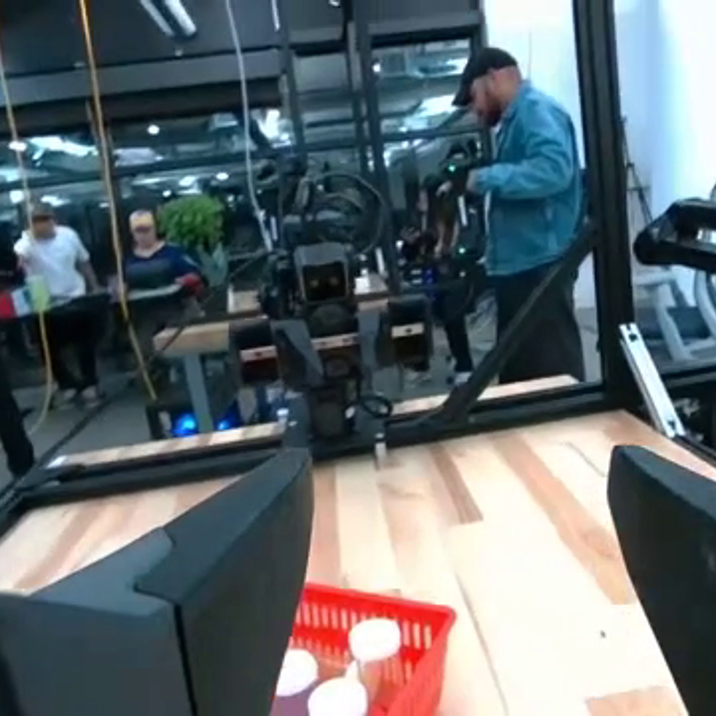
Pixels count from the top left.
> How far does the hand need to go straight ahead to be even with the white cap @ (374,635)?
About 17.5 cm.
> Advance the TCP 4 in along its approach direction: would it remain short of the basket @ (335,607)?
Yes.
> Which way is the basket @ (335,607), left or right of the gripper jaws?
Left.
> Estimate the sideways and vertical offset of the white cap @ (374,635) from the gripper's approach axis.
Left: 2.9 cm, down: 19.5 cm.
